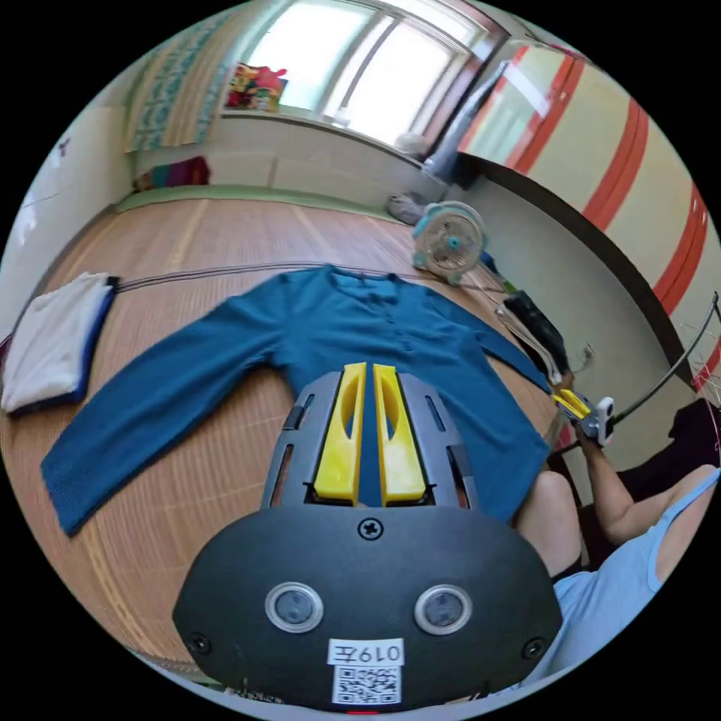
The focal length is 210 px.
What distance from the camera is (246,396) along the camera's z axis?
266mm

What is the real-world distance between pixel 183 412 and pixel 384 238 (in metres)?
1.04

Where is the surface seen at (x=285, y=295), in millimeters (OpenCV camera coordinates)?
(-157, -139, 387)

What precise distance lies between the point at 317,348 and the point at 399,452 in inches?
11.73

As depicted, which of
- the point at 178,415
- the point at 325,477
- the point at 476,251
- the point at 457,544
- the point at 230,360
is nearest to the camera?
the point at 457,544

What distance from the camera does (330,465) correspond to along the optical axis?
6.9cm

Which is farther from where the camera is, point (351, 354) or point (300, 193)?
point (300, 193)

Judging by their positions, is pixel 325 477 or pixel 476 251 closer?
pixel 325 477

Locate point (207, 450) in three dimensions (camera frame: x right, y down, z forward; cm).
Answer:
(-19.7, 10.5, 20.7)

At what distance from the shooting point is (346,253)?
65.1 cm

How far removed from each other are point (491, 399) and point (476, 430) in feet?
0.39

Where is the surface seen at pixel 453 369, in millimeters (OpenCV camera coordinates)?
(208, 9, 471)

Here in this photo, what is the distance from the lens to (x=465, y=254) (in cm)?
75.5

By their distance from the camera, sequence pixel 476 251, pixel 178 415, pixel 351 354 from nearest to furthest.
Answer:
pixel 178 415 < pixel 351 354 < pixel 476 251

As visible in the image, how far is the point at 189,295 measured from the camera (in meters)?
0.32

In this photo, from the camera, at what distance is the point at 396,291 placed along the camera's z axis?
58.4cm

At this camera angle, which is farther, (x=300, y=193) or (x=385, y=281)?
(x=300, y=193)

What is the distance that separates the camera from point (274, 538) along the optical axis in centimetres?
4.1

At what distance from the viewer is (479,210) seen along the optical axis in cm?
131.4

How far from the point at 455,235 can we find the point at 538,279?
999mm

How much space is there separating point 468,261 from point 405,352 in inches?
25.08

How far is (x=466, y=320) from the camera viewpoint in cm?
63.8

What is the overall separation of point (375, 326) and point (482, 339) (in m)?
0.38
